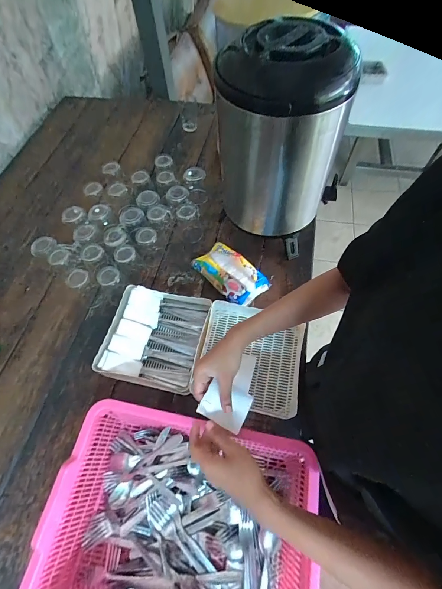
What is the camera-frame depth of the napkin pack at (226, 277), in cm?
73.0
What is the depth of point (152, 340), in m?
0.622
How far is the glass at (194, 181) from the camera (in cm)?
86.9
